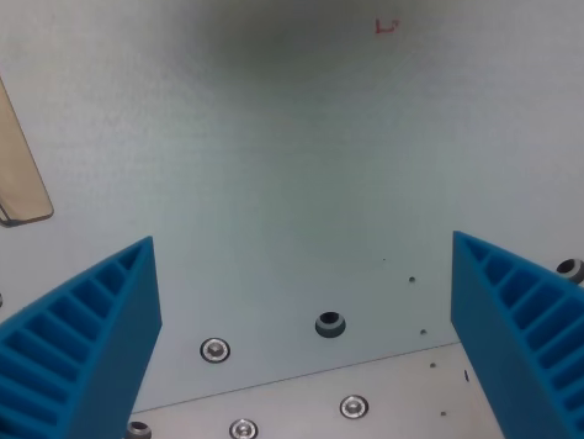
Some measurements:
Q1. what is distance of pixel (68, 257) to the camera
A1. Roughly 35.0 centimetres.

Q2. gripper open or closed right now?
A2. open

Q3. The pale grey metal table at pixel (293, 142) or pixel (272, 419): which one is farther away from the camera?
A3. Pixel (272, 419).

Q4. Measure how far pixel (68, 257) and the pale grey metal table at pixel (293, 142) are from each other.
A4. Roughly 11.9 centimetres.

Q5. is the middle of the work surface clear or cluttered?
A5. clear

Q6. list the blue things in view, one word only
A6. fingers

